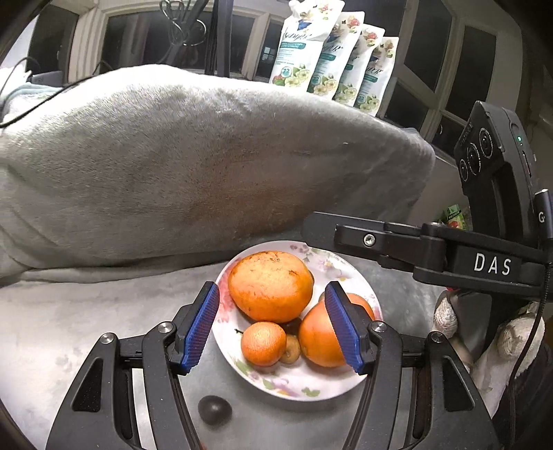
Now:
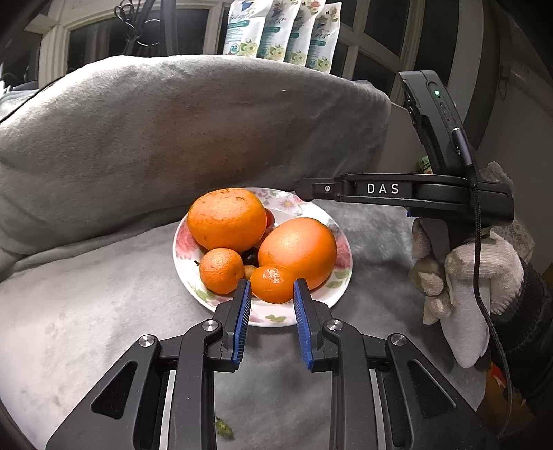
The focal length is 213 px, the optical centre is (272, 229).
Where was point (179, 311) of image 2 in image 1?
[211, 371]
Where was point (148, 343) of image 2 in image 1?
on the gripper
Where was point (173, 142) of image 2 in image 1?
[220, 189]
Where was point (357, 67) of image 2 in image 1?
[393, 100]
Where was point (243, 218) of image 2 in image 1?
[294, 296]
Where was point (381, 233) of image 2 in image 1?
[408, 297]
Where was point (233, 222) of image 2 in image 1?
[283, 300]
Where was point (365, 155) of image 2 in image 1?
[402, 209]
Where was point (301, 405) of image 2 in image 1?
out of view
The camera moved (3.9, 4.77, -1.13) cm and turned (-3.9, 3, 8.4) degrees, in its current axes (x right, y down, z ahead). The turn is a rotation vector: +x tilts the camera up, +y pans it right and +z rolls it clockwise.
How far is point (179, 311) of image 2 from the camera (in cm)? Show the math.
Same point in image 1: (211, 371)
Lens distortion: too large to triangulate
Estimated depth ≈ 16.7 cm
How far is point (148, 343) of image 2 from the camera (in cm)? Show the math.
Same point in image 1: it moves with the camera, so can't triangulate
Estimated depth ≈ 6.3 cm
